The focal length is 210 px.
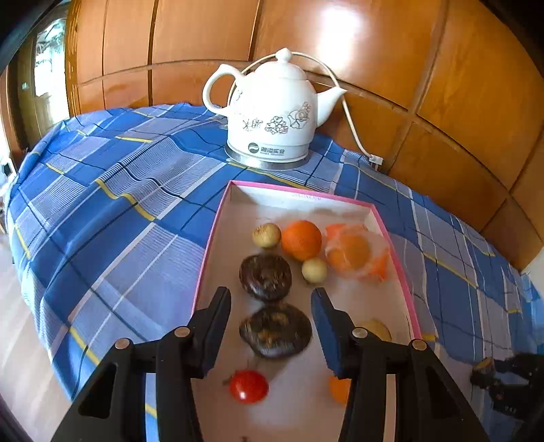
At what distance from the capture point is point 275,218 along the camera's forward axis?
24.2 cm

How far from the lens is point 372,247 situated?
0.170 m

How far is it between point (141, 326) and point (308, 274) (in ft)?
0.499

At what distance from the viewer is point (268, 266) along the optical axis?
170 mm

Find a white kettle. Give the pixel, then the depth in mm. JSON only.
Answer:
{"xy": [272, 112], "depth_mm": 257}

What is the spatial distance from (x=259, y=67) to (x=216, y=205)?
0.754 feet

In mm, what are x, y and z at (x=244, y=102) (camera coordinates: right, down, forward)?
(-38, -198, 260)

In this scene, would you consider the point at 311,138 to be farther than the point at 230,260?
Yes

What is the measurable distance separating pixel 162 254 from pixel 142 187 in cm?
11.0

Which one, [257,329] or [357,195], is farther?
[357,195]

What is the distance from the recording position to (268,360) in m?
0.140

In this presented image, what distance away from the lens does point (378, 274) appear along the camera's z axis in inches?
6.13

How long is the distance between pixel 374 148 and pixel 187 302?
47.9cm

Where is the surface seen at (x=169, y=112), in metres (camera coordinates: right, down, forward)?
(-0.290, -0.360, 0.475)

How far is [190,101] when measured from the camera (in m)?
0.496

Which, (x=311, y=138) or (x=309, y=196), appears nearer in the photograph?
(x=309, y=196)

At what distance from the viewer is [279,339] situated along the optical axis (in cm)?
12.5

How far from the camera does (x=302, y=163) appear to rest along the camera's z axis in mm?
347
